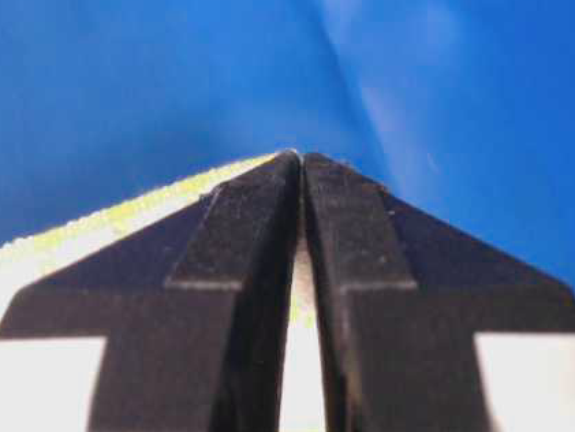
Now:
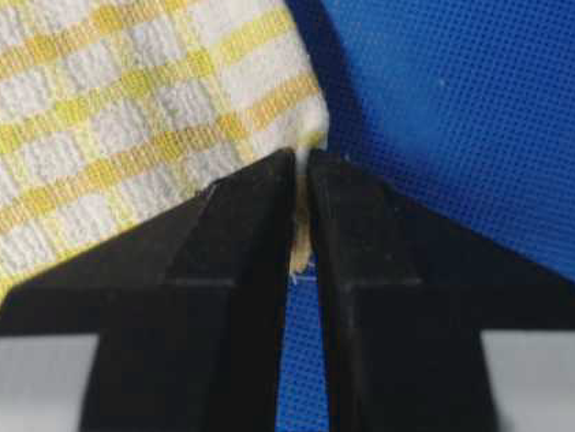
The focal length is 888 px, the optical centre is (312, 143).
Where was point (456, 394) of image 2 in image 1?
on the gripper
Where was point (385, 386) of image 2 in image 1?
on the gripper
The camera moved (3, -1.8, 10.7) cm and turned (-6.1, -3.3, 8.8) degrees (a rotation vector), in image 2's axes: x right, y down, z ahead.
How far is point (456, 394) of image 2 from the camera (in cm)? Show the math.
Match in image 1: it moves with the camera, so can't triangulate
Depth by eye: about 7.2 cm
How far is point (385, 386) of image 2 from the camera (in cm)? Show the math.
Match in image 1: it moves with the camera, so can't triangulate
Depth by eye: about 7.3 cm
